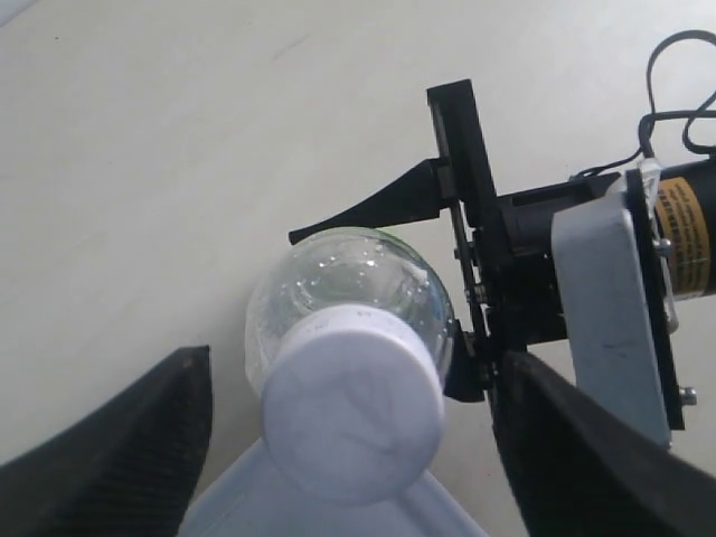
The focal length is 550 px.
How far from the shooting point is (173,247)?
1.119 feet

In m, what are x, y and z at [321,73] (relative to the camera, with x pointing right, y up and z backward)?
(-0.025, 0.123, -0.400)

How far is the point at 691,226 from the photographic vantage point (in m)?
0.221

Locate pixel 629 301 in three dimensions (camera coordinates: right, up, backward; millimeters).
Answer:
(80, -17, -162)

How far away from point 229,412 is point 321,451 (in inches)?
8.62

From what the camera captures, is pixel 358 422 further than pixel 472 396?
No

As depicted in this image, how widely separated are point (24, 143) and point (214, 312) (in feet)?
0.521

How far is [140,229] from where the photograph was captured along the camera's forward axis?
34.1cm

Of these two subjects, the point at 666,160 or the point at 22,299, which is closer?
the point at 22,299

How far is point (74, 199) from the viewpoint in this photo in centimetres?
34.0

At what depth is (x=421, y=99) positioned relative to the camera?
40.9cm

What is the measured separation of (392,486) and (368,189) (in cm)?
28.2

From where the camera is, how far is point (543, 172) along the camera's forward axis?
0.402 m

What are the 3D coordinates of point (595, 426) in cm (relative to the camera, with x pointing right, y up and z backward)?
(3.7, -2.8, -8.6)

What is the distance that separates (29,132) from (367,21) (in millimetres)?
246

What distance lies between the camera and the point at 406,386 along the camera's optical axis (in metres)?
0.114

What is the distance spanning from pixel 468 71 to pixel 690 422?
0.944ft

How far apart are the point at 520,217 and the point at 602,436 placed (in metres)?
0.151

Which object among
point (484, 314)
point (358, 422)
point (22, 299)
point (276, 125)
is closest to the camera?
point (358, 422)

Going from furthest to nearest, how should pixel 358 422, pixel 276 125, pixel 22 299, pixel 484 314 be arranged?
pixel 276 125 → pixel 22 299 → pixel 484 314 → pixel 358 422

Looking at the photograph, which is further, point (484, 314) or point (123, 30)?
point (123, 30)

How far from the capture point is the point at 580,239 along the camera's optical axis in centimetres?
16.7

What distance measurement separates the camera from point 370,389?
0.114 m
